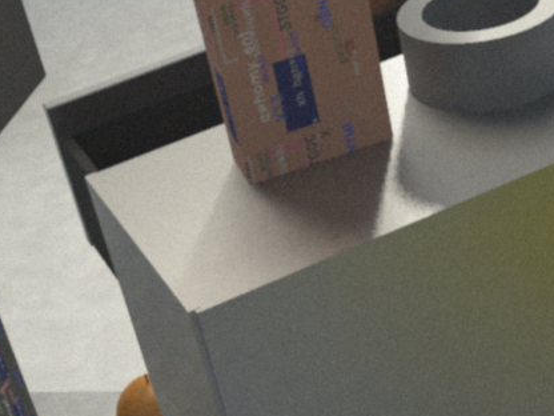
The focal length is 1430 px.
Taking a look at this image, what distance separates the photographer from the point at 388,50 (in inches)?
45.51

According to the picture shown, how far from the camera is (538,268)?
33.80 inches

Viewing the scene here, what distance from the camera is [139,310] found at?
940mm

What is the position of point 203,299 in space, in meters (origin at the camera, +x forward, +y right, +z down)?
(0.784, -0.040, 0.050)

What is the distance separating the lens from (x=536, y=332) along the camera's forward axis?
87.8 cm

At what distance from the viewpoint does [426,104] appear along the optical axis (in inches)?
36.38

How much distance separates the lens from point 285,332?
802 mm

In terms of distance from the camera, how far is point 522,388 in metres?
0.89

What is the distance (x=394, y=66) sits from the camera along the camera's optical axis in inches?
38.79
